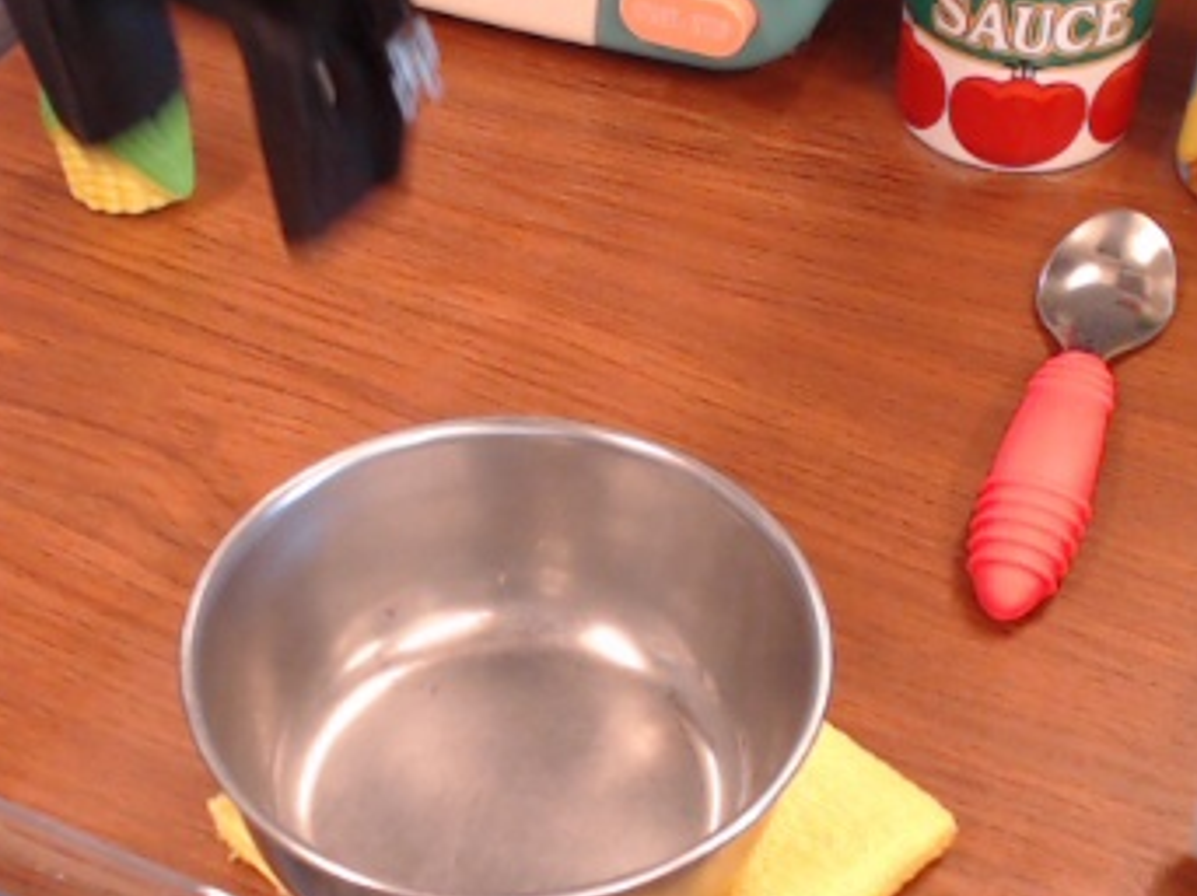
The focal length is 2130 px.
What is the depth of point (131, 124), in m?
0.417
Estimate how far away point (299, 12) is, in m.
0.352
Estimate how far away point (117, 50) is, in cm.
40.6
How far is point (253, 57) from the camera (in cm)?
35.4
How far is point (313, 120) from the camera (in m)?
0.356
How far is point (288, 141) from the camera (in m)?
0.363
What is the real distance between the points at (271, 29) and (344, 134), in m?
0.032
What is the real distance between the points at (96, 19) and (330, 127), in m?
0.068
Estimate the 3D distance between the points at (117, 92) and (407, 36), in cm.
8.4
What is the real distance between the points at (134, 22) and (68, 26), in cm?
1.7
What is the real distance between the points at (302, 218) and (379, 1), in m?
0.047
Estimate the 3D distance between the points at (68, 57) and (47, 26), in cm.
0.8
